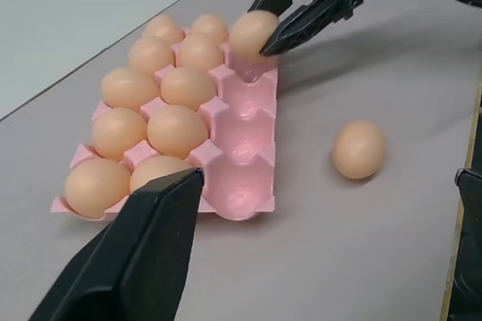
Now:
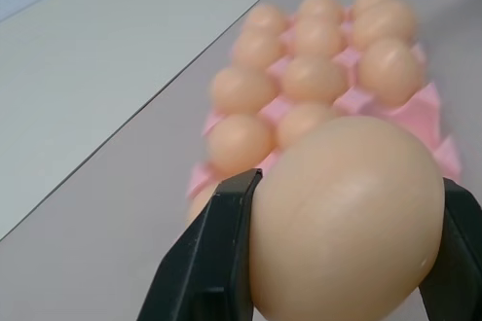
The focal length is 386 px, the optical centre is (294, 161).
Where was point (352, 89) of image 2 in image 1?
[217, 98]
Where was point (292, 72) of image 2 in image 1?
[170, 80]
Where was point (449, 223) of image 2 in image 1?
on the gripper
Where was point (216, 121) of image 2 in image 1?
[103, 111]
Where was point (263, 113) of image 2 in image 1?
[142, 109]
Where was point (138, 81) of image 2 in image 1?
[46, 64]
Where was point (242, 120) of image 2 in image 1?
[124, 113]
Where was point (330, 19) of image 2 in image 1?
[215, 38]
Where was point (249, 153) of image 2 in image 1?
[126, 139]
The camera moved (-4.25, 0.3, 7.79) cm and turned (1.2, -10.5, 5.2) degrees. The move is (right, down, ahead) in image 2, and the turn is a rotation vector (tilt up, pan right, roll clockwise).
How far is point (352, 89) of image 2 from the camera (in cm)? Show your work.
Match in image 1: (217, 98)
Lens distortion: small
Corrected for the turn = (217, 98) rotated by (-1.2, 10.5, -5.2) degrees = (284, 111)
Shift in x = 284 − 352 = -68 px
Pixels from centre = 284 − 294 = -10 px
Depth = (focal length × move right − pixels from centre × move ahead) / shift = (386 × (-4.25) − (-10) × 7.79) / (-68) = (-1640.5 − (-77.9)) / (-68) = -1562.6 / (-68) = 23.0 cm
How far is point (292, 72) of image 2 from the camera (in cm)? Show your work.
Match in image 1: (170, 80)
Lens distortion: small
Corrected for the turn = (170, 80) rotated by (-1.2, 10.5, -5.2) degrees = (239, 100)
Shift in x = 239 − 292 = -53 px
Pixels from centre = 239 − 294 = -55 px
Depth = (focal length × move right − pixels from centre × move ahead) / shift = (386 × (-4.25) − (-55) × 7.79) / (-53) = (-1640.5 − (-428.45)) / (-53) = -1212.05 / (-53) = 22.9 cm
